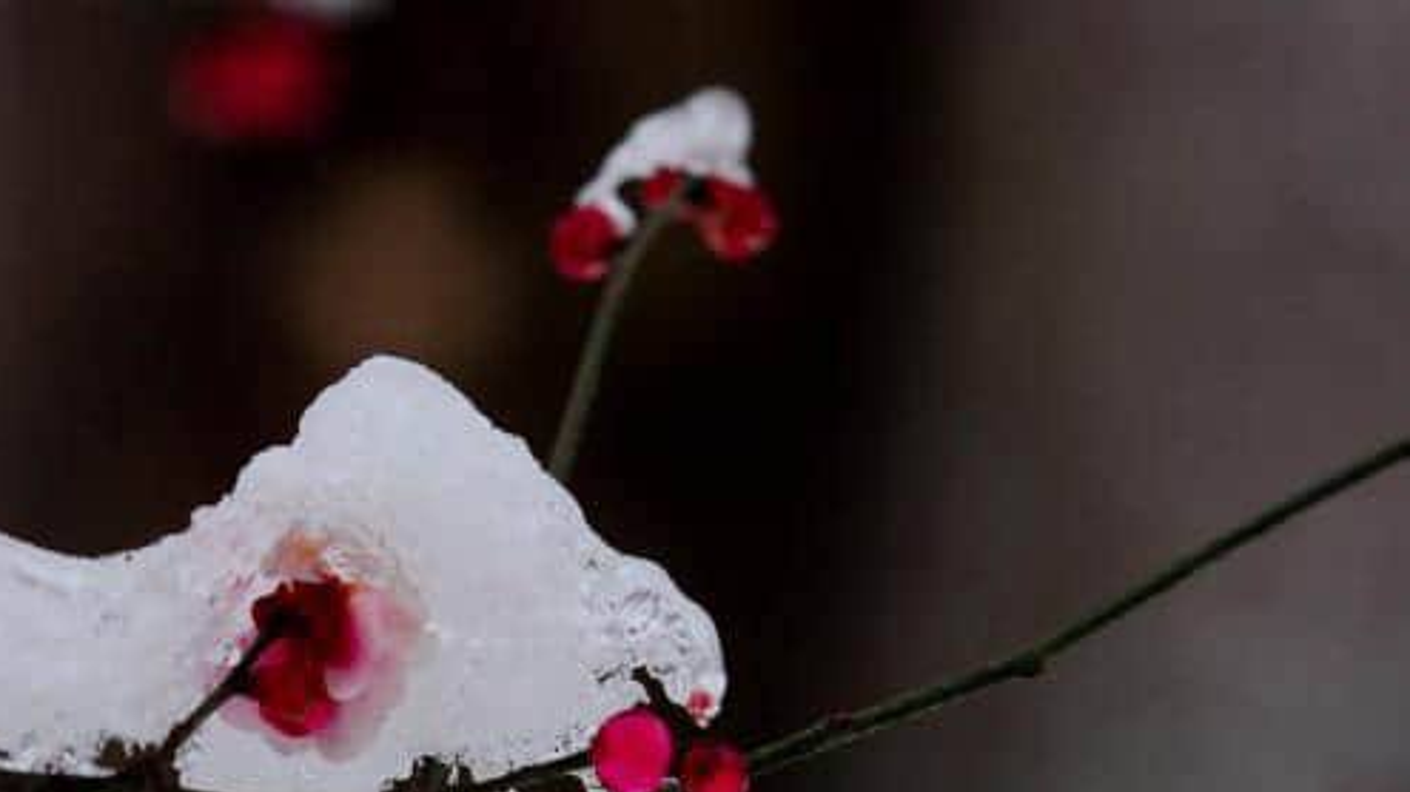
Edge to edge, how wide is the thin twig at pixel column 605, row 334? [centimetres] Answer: 0.2
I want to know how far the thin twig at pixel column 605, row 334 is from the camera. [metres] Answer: 0.248
